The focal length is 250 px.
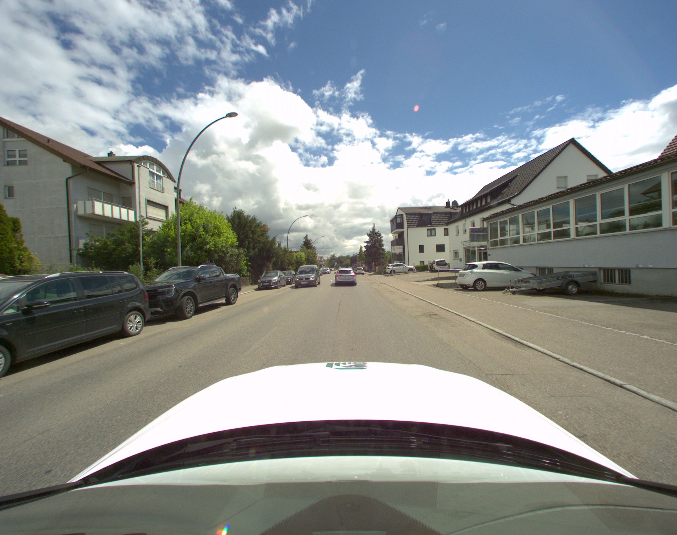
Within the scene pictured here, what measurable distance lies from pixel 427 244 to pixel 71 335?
44241 millimetres

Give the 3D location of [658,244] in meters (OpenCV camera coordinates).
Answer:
(10.89, -0.74, 8.75)

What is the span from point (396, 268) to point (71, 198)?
33.6 metres

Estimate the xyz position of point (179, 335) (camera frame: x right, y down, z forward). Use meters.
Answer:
(-4.08, 1.70, 6.32)

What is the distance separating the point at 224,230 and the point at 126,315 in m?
14.0

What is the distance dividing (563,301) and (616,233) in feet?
14.4

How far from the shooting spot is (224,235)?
2024cm

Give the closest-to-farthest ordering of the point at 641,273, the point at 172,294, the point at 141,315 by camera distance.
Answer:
the point at 141,315 < the point at 172,294 < the point at 641,273

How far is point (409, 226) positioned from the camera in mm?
44069

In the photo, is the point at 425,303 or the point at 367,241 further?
the point at 367,241

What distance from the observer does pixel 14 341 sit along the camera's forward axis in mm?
4080

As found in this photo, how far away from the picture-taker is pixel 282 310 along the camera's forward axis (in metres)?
9.26

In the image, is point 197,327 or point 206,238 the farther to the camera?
point 206,238

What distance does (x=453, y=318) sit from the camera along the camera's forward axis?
7.32m

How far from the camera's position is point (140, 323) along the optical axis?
6545 mm

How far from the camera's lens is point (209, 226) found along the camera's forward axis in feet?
60.3

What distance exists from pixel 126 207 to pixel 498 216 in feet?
99.0

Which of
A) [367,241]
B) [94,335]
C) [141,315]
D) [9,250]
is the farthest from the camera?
[367,241]

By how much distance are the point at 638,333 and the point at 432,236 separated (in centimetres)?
4118

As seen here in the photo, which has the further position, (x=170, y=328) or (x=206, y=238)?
(x=206, y=238)

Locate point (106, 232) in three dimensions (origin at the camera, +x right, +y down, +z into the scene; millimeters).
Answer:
(-19493, -2682, 20847)

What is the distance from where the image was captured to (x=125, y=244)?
18593 millimetres

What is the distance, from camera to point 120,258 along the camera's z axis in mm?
18768
